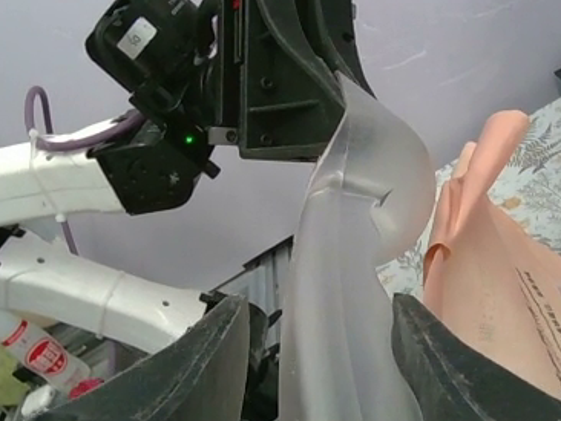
Question: What depth does the camera see the spot at column 373, row 365 at in mm?
Answer: approx. 118 mm

Question: Is the spot at column 551, row 65 in front of the spot at column 126, row 60, as seen from the camera?
Answer: nope

Question: In terms of distance to the camera, which is greater: the spot at column 52, row 210 or the spot at column 310, row 31?
Answer: the spot at column 52, row 210

Question: From the camera, how far is the spot at column 134, row 328 in mm?
Answer: approx. 566 mm

